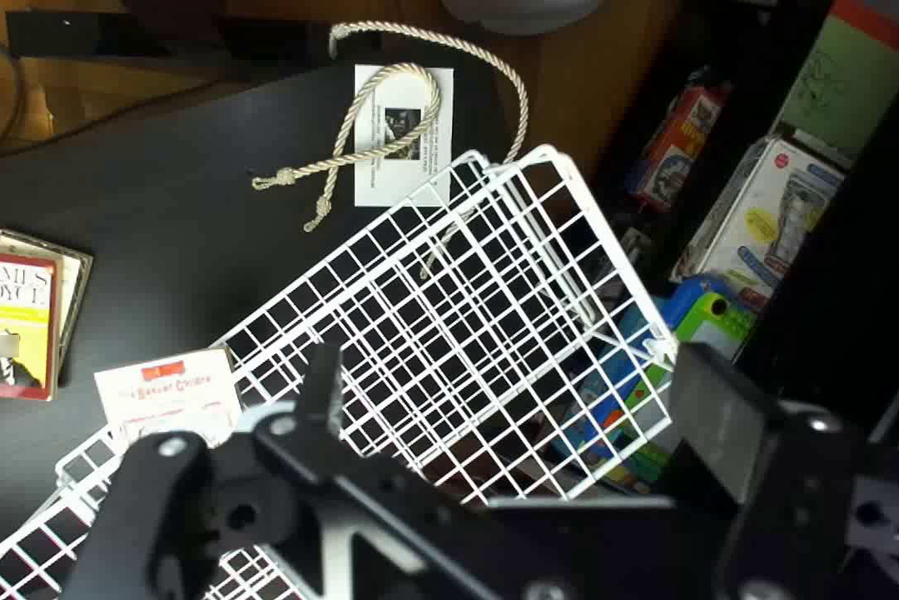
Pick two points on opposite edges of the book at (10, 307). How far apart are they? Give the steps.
True size ≈ 17.9 cm
Edge pixels: (7, 396), (13, 254)
Apparent size = √((13 − 7)² + (396 − 254)²) = 142 px
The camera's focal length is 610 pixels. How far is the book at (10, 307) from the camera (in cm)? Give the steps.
Depth = focal length × true size / apparent size = 610 × 17.9 / 142 = 76.9 cm
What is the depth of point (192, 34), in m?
0.888
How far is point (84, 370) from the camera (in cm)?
80.7
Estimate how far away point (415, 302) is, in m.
0.851
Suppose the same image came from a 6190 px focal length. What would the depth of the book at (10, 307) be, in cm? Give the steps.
Depth = focal length × true size / apparent size = 6190 × 17.9 / 142 = 780.3 cm
